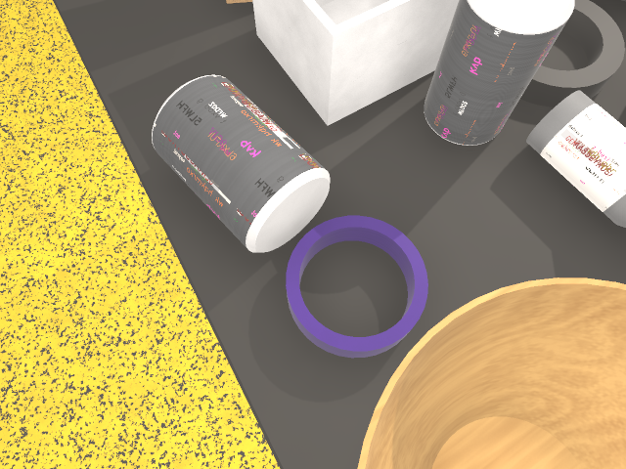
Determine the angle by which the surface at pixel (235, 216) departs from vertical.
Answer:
28°
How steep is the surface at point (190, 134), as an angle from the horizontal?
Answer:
32°
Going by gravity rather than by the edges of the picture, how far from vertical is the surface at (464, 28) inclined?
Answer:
0°
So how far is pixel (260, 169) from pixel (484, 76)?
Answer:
15.9 cm
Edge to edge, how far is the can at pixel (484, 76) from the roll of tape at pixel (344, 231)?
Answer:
10.0 cm
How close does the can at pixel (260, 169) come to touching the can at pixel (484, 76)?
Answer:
10.8 cm
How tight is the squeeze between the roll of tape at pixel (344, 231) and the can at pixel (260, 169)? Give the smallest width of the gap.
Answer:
1.1 cm
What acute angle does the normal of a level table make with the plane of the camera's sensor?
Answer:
66°
